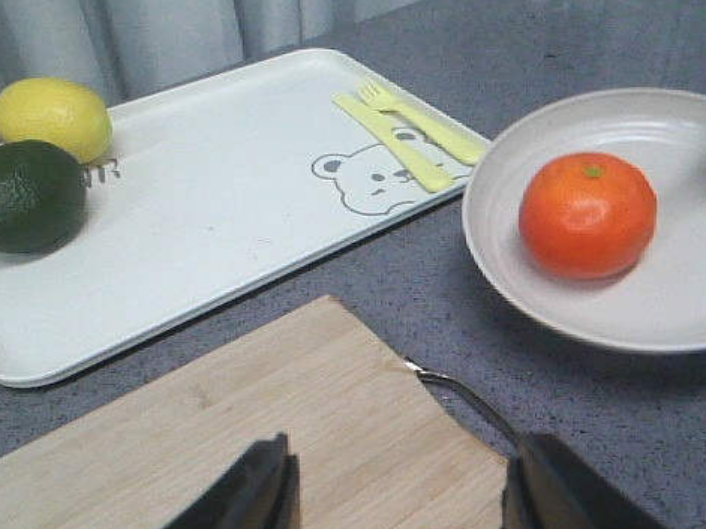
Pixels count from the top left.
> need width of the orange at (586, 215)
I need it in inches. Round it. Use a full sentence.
The width of the orange at (586, 215) is 3 in.
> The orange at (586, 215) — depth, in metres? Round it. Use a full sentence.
The camera is separated from the orange at (586, 215) by 0.40 m.
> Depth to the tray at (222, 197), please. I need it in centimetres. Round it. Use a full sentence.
The distance between the lens and the tray at (222, 197) is 54 cm.
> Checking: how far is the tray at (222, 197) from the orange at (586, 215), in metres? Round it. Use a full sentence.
The distance of the tray at (222, 197) from the orange at (586, 215) is about 0.27 m.
